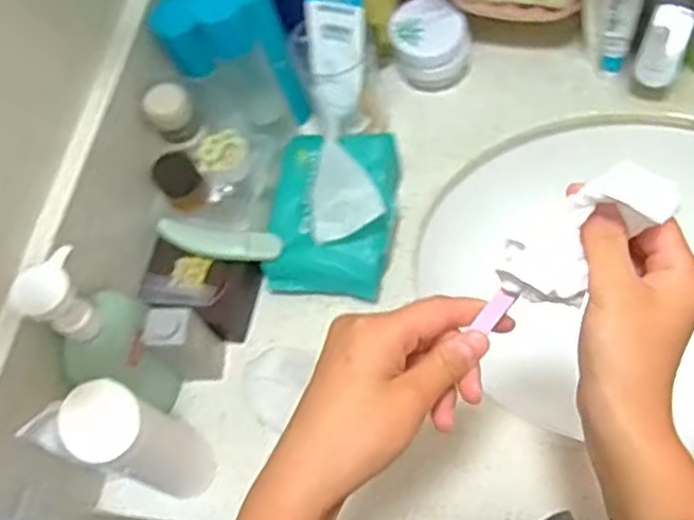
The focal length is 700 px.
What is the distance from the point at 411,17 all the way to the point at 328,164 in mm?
211

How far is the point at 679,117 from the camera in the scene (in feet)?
2.273

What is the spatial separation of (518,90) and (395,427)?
53.1 centimetres

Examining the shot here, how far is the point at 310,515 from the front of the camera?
0.970 ft

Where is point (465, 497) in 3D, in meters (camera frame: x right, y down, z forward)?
(0.097, 0.197, 0.548)

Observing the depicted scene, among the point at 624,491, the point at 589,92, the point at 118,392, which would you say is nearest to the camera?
the point at 624,491

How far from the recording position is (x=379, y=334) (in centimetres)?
31.2

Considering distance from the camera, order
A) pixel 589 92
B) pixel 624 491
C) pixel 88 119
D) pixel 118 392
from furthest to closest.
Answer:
1. pixel 589 92
2. pixel 88 119
3. pixel 118 392
4. pixel 624 491

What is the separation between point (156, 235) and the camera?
68.3cm

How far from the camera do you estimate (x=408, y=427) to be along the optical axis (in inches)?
12.15

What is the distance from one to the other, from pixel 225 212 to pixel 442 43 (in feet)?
0.873

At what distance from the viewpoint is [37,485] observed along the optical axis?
1.822 ft

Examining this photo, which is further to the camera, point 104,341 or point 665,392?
point 104,341

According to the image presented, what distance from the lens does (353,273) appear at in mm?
636

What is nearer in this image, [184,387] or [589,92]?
[184,387]

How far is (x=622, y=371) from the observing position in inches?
11.58

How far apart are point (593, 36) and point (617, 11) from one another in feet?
0.149

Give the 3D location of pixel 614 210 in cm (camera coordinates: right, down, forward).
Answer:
(12.3, -2.2, 31.5)

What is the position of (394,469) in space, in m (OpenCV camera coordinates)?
(0.040, 0.178, 0.574)

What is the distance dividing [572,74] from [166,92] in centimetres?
38.9

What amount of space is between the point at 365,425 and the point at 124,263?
395mm

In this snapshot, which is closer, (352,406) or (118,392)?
(352,406)

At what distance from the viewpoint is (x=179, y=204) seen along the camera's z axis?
673 millimetres
